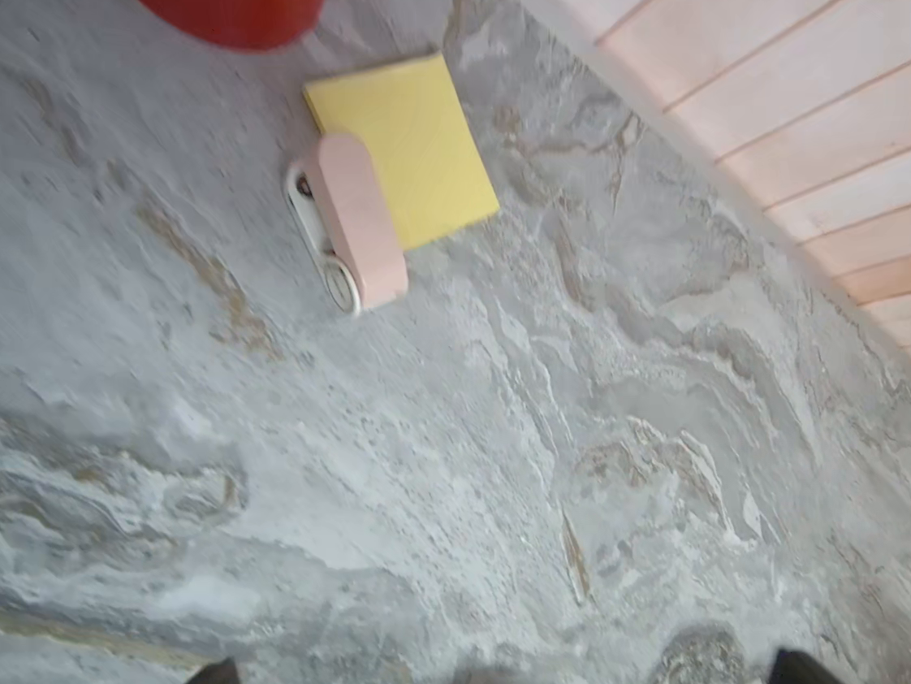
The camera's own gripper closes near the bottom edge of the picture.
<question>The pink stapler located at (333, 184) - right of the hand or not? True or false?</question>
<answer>False</answer>
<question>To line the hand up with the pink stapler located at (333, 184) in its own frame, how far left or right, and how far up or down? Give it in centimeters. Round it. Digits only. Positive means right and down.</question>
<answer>(-7, -5)</answer>
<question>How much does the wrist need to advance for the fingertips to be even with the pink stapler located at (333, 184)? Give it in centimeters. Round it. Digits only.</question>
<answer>16</answer>
